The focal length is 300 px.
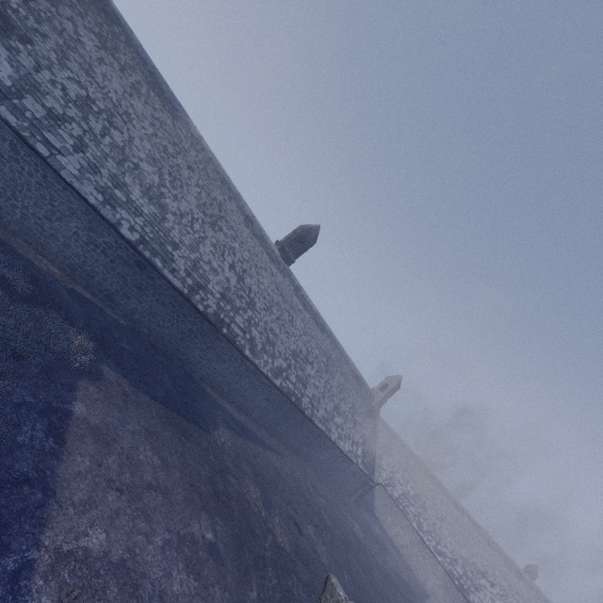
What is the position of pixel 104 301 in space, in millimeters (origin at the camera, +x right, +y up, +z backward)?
(-8895, 21, -13586)

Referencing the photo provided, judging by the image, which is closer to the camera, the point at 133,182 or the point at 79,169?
the point at 79,169

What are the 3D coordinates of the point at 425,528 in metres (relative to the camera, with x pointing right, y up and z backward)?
(14.23, -26.02, -34.62)

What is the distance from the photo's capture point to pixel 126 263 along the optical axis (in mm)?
13375

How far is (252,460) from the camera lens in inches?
621

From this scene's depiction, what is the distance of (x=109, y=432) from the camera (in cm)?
842

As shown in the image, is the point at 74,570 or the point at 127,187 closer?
the point at 74,570

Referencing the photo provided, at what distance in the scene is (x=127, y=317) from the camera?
1430 cm

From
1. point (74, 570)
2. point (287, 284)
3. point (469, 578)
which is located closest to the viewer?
point (74, 570)

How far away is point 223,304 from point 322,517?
14.8 meters

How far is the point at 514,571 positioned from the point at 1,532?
154ft

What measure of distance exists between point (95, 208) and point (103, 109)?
4.71m

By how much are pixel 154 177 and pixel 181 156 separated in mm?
2749

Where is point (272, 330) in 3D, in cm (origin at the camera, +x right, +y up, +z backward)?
(-200, -200, -2100)

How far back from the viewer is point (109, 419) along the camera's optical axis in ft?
28.8

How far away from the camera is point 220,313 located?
55.2ft

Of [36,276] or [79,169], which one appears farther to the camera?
[79,169]

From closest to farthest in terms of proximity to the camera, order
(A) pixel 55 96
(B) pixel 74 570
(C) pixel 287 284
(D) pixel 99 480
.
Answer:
(B) pixel 74 570 → (D) pixel 99 480 → (A) pixel 55 96 → (C) pixel 287 284

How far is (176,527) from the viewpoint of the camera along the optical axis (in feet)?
26.6

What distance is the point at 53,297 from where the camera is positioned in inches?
421

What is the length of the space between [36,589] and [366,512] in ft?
116

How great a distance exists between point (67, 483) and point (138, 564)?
2313mm

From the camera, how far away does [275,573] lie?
10.5 metres
